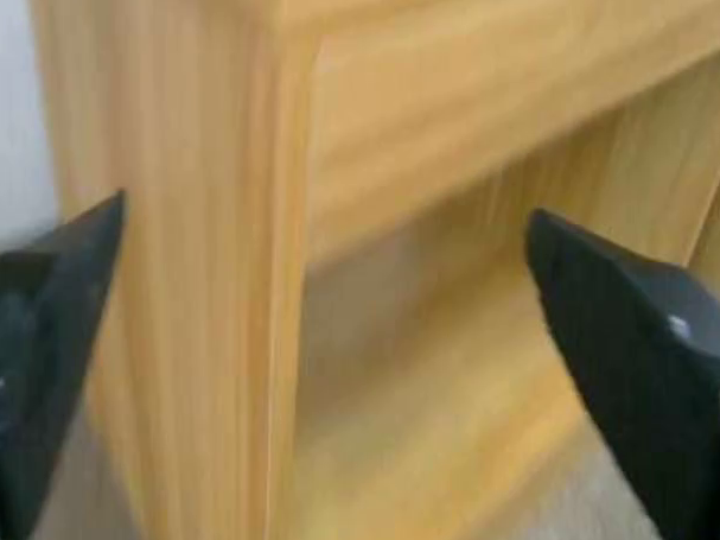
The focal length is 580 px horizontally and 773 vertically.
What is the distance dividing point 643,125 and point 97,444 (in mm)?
685

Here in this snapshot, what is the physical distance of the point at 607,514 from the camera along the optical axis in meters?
0.703

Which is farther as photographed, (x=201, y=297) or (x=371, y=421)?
(x=371, y=421)

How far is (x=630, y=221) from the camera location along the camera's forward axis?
730 millimetres

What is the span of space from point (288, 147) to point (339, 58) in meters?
0.033

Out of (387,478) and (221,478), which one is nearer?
(221,478)

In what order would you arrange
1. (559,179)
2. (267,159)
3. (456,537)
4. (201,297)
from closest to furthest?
(267,159) → (201,297) → (456,537) → (559,179)

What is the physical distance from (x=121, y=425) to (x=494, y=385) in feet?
1.357

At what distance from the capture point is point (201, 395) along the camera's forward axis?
0.367 metres

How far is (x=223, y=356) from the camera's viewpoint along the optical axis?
31.8 centimetres

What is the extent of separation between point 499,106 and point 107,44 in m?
0.229

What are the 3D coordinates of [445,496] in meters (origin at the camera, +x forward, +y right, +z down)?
(0.586, 0.080, 0.165)

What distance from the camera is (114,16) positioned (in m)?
0.309

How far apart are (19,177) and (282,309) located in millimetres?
642

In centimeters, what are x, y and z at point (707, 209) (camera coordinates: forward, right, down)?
(68.1, 37.4, -5.1)

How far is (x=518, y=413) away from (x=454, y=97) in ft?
1.447

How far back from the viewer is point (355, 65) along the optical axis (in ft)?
0.768

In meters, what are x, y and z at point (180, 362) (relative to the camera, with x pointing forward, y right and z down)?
(0.380, -0.121, 0.047)

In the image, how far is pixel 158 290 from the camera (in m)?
0.375

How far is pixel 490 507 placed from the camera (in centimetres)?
58.5

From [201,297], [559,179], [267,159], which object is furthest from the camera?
[559,179]

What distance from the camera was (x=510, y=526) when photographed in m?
0.656

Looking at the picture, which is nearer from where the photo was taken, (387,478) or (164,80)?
(164,80)
